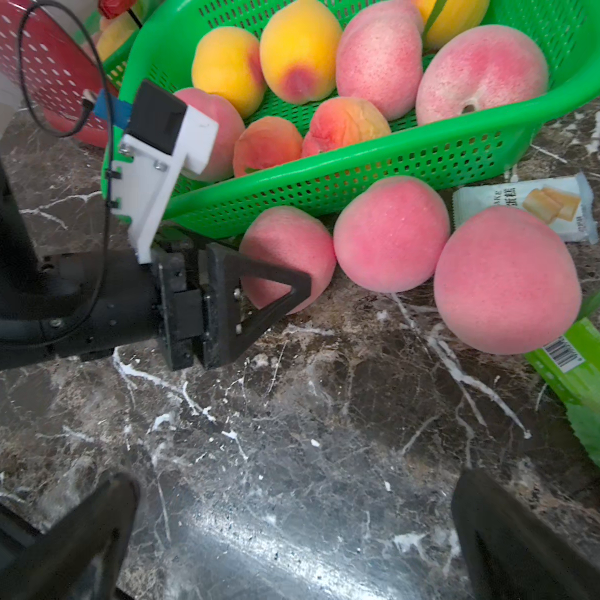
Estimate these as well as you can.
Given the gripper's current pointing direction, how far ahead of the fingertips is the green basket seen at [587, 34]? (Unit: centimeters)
17.6 cm
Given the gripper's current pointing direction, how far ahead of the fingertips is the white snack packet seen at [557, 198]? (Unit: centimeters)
17.9 cm
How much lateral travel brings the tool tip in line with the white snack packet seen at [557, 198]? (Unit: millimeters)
right: 180 mm
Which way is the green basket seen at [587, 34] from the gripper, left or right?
right
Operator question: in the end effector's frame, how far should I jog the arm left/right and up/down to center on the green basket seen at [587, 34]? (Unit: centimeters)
right: 16.6 cm, up: 12.9 cm
